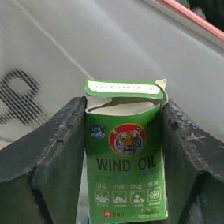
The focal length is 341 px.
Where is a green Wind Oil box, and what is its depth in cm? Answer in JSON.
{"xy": [125, 162], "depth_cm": 13.4}
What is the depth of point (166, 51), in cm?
22.8
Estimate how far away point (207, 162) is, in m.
0.079
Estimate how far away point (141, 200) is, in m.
0.138
